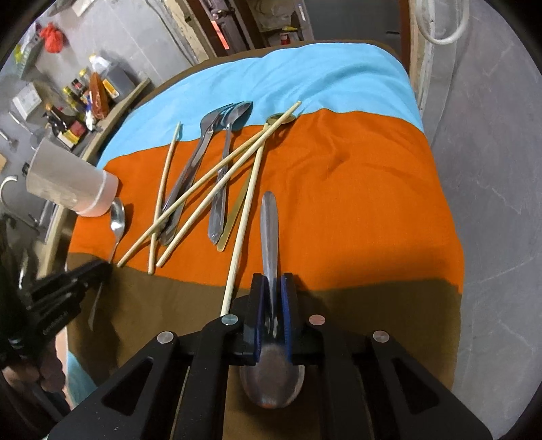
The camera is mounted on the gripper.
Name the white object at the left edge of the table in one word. cup
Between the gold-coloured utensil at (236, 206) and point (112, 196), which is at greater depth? point (112, 196)
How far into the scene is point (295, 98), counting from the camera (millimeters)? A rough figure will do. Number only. 185
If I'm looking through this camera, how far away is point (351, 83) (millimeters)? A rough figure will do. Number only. 173
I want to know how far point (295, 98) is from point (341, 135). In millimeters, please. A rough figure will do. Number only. 71
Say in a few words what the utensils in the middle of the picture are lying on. a blue, orange and brown cloth
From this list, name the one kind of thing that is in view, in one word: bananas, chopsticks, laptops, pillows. chopsticks
